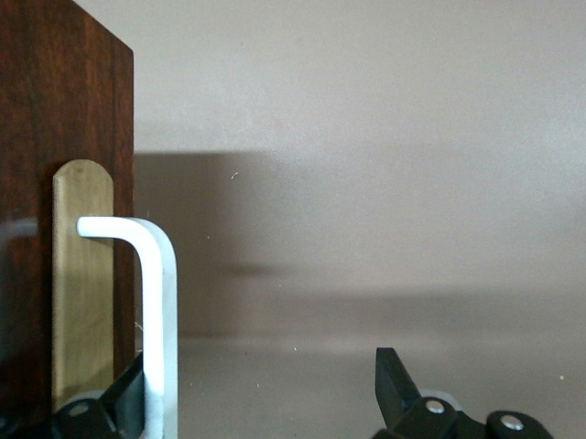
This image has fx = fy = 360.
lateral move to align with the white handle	Left by 0.039 m.
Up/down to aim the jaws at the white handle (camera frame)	Up.
